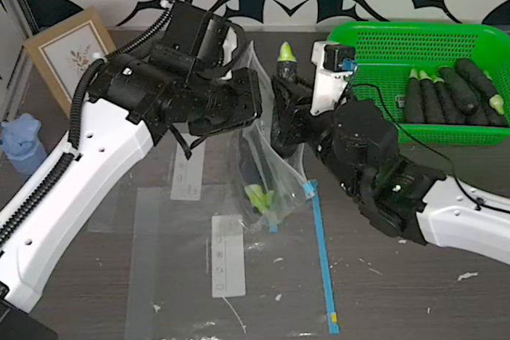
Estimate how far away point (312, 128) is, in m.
0.69
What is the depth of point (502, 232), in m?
0.53
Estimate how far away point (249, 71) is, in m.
0.67
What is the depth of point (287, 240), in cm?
93.0
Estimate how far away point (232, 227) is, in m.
0.93
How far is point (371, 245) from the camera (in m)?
0.92
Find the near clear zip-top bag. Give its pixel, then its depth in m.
(253, 279), 0.886 m
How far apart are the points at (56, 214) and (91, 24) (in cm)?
63.7
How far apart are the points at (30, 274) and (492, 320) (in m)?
0.72
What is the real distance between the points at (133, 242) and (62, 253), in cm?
46.6
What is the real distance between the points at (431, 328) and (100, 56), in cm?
65.1
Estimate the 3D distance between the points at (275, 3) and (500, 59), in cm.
48.3
